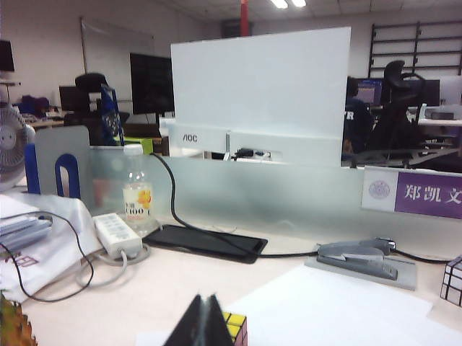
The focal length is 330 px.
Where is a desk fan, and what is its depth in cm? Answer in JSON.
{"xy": [16, 133], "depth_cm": 91.8}
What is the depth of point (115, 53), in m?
5.249
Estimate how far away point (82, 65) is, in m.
4.753
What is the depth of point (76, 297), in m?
0.520
